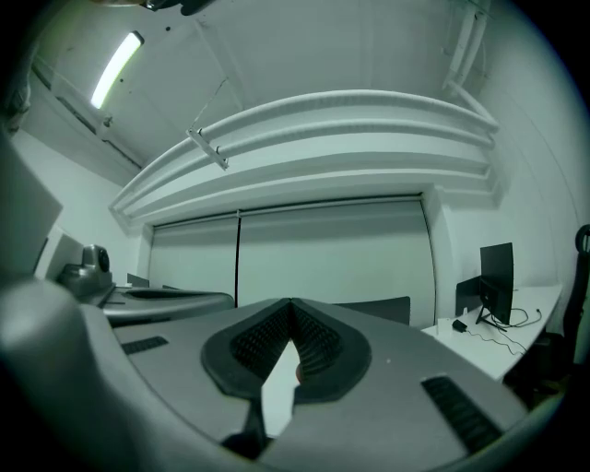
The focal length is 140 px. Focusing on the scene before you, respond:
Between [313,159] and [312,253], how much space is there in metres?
0.740

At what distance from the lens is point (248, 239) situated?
1.267 metres

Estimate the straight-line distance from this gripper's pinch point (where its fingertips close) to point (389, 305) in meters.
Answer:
0.878

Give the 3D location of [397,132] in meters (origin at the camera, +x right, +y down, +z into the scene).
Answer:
(0.676, -0.649, 0.660)

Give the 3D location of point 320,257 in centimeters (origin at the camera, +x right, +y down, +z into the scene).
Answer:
(21.1, 20.6, 108.1)

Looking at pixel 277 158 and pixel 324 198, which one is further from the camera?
pixel 324 198

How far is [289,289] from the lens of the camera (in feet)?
3.509

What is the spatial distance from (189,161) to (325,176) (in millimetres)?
1148

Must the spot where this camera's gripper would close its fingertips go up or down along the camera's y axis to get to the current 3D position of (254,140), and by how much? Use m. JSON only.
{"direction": "up", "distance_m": 0.657}

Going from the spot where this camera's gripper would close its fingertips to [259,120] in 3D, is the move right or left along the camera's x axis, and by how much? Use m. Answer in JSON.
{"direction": "left", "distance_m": 0.190}

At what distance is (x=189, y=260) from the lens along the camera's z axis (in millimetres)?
1363

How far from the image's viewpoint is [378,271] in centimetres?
95.1

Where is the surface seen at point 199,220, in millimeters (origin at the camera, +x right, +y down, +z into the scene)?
(-1097, -128, 1435)

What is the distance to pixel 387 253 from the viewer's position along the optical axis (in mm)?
966

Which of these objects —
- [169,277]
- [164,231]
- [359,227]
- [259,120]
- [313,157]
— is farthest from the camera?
[164,231]

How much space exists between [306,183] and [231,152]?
602 millimetres

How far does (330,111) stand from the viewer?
3.764 ft

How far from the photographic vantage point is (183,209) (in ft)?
4.347

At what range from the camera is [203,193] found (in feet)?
4.326

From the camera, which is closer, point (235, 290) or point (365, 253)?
point (365, 253)

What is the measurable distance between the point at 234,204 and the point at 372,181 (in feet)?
3.897

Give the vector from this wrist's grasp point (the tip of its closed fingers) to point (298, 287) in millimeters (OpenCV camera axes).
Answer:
(42, 388, 952)

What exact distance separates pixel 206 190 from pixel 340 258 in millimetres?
1445

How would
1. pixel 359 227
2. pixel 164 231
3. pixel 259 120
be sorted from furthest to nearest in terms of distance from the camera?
pixel 164 231 → pixel 359 227 → pixel 259 120

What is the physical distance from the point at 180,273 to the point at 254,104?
2.293 meters

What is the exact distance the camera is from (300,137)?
0.783 m

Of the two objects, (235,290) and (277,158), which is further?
(235,290)
